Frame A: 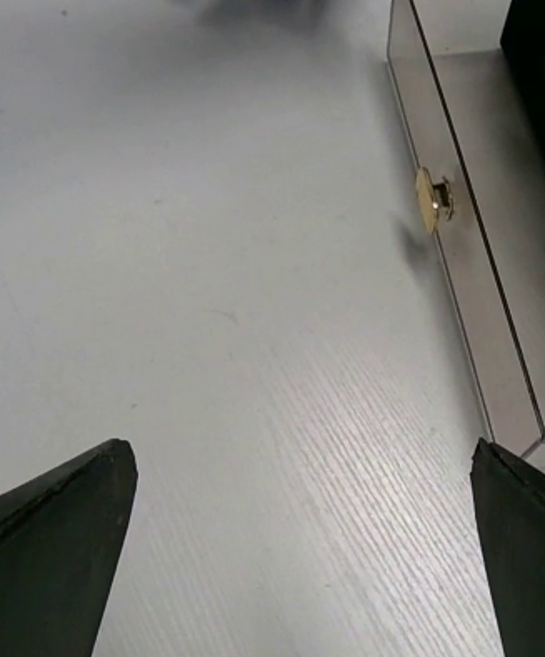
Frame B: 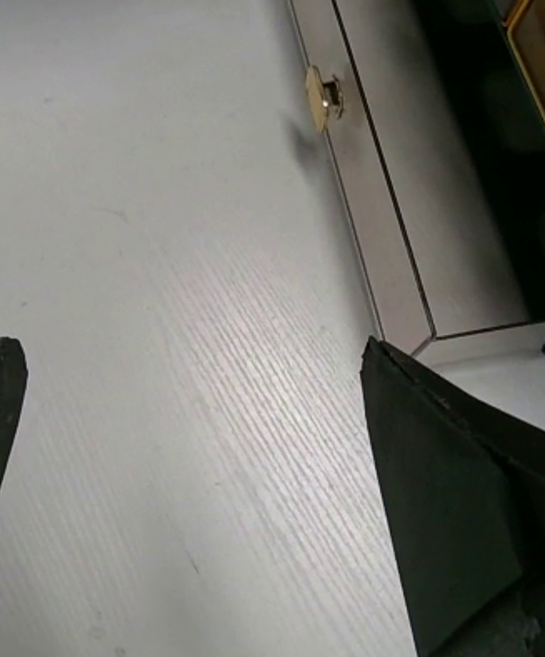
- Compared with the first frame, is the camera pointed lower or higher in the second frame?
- Lower
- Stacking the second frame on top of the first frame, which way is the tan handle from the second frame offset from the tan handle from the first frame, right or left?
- Left
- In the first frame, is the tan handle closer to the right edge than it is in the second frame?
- Yes
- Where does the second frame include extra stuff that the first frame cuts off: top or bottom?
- Bottom
